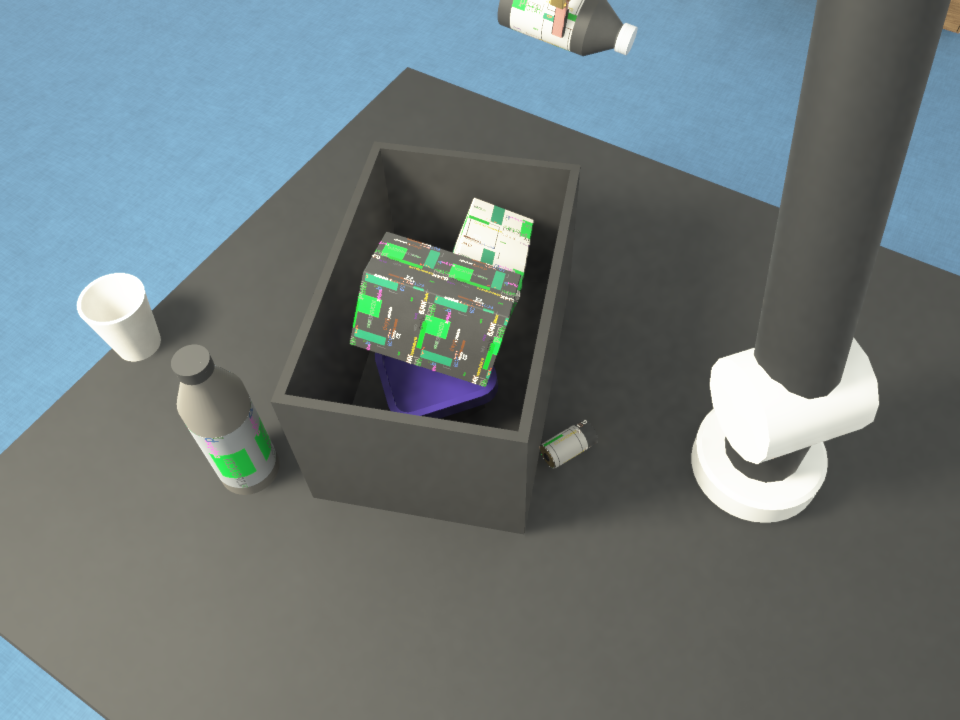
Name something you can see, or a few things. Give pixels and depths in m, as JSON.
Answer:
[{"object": "cup", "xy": [114, 304], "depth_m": 0.871}, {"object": "bottle", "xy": [582, 25], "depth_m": 0.876}]

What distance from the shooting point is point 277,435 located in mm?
825

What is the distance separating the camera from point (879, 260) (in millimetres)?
928

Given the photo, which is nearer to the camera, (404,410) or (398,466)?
(398,466)

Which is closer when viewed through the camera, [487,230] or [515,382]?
[487,230]

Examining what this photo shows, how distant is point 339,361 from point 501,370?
172mm

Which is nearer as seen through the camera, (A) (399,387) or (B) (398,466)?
(B) (398,466)

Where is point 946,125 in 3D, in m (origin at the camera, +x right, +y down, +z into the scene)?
(1.160, -0.583, 2.090)

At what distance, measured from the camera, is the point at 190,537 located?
30.18 inches

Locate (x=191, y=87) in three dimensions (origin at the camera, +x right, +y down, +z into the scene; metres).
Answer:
(-0.777, -0.734, 2.265)

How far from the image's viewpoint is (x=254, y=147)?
2.12 metres

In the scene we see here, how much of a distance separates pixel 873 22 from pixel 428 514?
519 mm

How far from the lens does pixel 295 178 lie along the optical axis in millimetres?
1030

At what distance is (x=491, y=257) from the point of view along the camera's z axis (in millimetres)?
757

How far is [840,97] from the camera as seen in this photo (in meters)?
0.48

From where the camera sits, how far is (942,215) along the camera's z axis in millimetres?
1919

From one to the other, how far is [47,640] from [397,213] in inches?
20.04

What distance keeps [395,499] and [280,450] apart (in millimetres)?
139
